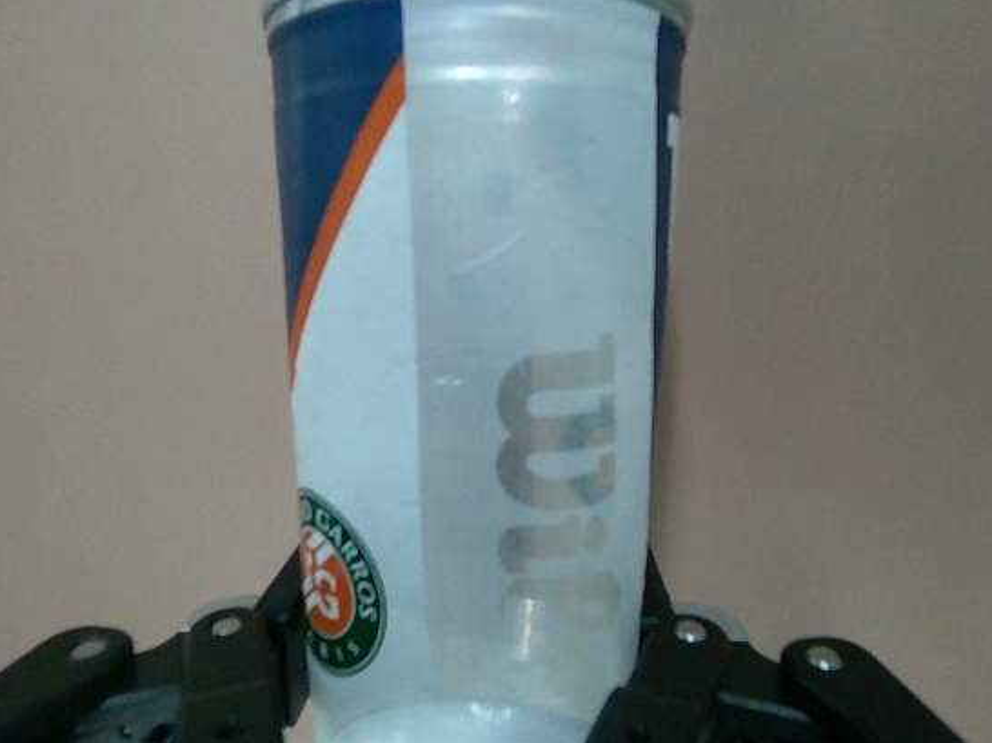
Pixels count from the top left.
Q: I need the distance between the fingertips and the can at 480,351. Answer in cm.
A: 8.7 cm
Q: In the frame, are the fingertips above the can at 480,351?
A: no
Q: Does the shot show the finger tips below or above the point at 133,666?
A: above
